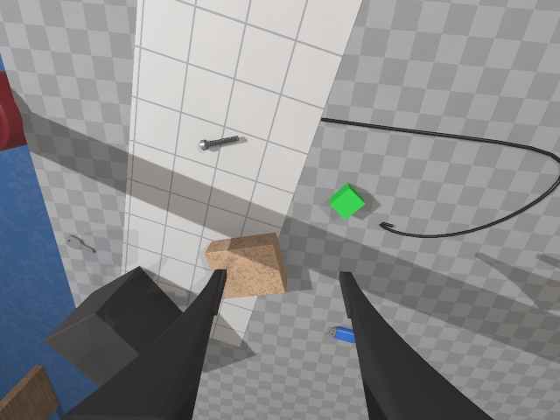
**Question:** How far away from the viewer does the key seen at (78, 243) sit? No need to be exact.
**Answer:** 0.40 m.

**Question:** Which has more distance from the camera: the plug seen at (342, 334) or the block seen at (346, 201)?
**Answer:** The plug.

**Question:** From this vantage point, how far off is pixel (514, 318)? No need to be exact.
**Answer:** 0.38 m.

